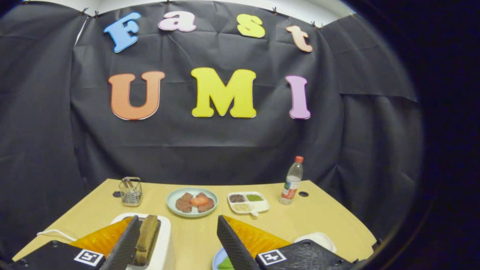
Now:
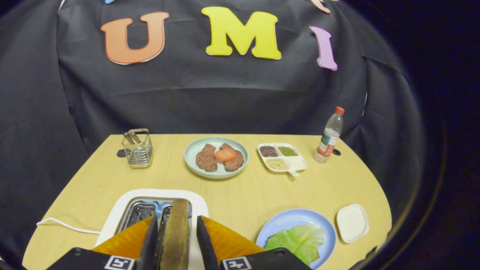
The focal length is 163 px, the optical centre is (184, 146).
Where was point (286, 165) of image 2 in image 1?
[250, 208]
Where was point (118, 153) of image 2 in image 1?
[114, 194]
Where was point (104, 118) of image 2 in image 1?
[104, 164]
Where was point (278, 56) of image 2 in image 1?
[253, 115]
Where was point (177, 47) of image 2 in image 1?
[169, 108]
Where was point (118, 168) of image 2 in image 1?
[113, 205]
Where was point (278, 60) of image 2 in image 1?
[252, 118]
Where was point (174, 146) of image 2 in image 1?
[159, 193]
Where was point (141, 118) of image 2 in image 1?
[135, 168]
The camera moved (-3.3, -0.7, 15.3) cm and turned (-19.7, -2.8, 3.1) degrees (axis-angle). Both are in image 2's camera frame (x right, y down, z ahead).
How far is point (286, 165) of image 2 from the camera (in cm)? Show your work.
In image 1: (250, 208)
Lens distortion: too large to triangulate
Depth ≈ 45.2 cm
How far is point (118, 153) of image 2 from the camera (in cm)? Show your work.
In image 1: (114, 194)
Lens distortion: too large to triangulate
Depth ≈ 57.7 cm
